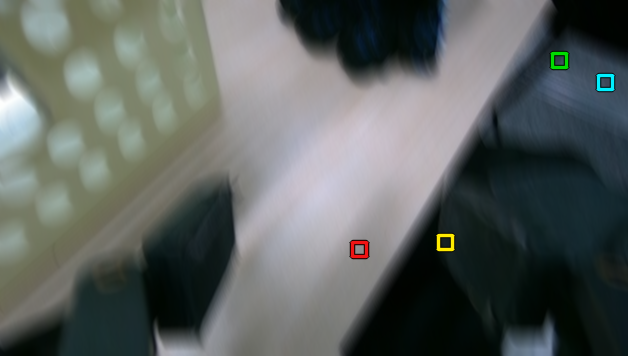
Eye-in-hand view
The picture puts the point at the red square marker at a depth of 12.1 centimetres.
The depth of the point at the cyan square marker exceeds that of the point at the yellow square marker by 118.9 centimetres.
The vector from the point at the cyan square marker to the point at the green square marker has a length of 18.8 centimetres.
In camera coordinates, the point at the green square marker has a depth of 132.6 centimetres.
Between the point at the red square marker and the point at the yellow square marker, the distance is 3.7 centimetres.
